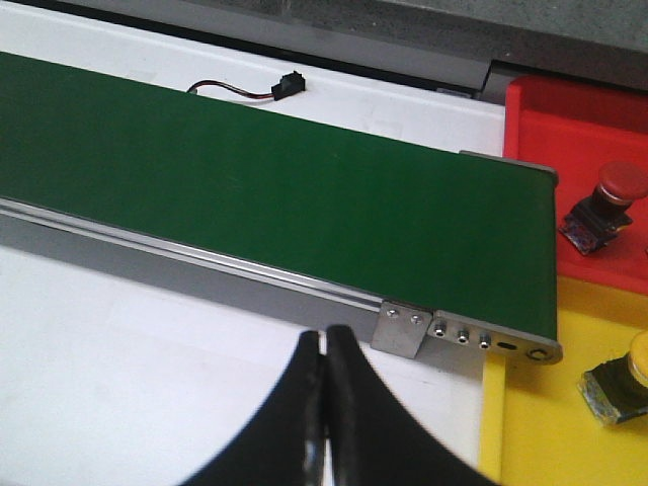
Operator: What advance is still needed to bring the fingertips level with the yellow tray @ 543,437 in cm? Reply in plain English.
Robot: 16.5 cm in the pointing direction.
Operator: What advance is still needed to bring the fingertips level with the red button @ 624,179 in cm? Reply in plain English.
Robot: 26.8 cm in the pointing direction.
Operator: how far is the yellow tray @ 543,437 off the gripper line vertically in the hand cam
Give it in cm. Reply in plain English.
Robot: Jog 17.6 cm down.
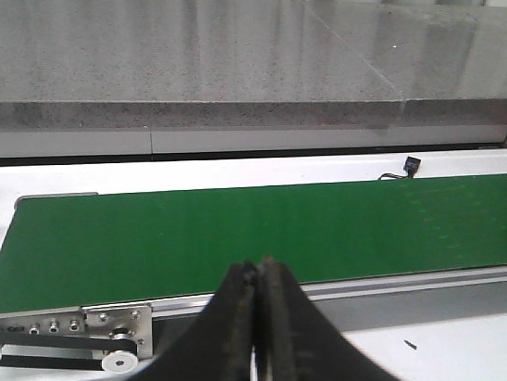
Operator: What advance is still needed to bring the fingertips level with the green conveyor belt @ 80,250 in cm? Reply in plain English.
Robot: 26.9 cm in the pointing direction.
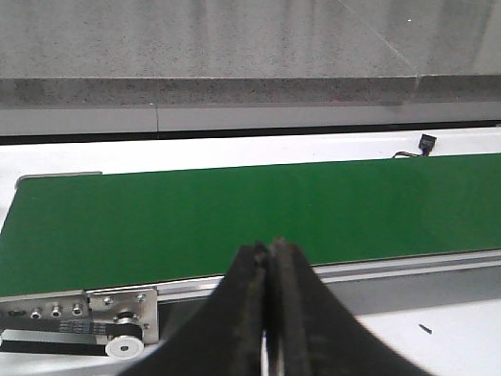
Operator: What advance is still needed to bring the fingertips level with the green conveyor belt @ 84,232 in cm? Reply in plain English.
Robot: 27.0 cm in the pointing direction.
